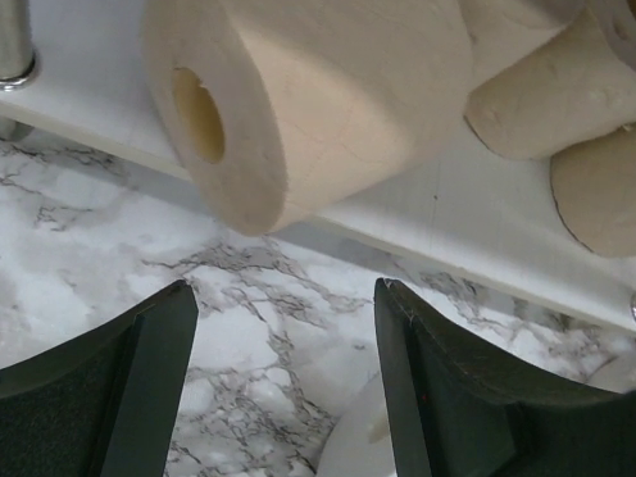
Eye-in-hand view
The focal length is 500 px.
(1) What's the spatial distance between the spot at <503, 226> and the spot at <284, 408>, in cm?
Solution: 19.1cm
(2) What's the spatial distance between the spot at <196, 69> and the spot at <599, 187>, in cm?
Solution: 29.1cm
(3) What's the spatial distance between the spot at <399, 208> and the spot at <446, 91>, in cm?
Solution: 10.7cm
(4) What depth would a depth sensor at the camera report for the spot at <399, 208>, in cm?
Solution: 31.0cm
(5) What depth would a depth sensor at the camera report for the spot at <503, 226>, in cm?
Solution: 34.9cm
